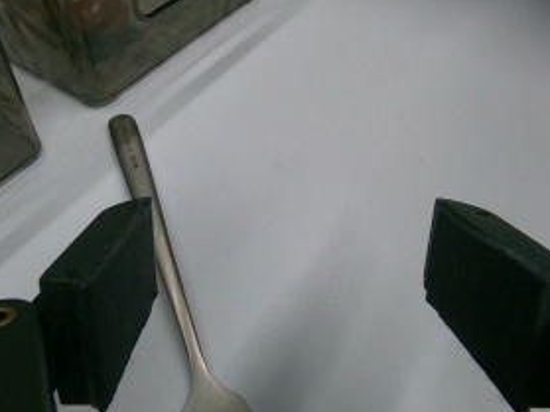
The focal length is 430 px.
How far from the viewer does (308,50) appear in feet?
0.845

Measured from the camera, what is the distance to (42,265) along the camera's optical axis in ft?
0.507

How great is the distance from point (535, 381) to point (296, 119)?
16.7 cm

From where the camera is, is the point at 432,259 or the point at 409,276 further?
the point at 409,276

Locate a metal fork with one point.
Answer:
[162, 259]

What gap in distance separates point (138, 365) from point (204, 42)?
0.187m

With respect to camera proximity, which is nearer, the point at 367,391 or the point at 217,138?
the point at 367,391

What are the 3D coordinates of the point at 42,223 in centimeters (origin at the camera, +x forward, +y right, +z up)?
(16.5, -9.3, -0.7)

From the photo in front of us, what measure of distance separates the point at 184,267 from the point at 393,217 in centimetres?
9.1

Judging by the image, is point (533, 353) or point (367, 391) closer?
point (533, 353)

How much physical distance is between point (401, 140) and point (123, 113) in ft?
0.457

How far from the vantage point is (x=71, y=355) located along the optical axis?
0.220 feet

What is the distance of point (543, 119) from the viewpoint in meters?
0.240

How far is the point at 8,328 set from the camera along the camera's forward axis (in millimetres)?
62

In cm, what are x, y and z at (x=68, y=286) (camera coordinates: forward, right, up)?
(6.4, -3.2, -1.2)

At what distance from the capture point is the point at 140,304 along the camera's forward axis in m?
0.089

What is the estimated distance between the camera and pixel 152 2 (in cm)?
20.1

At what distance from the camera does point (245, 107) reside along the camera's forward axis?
8.68 inches
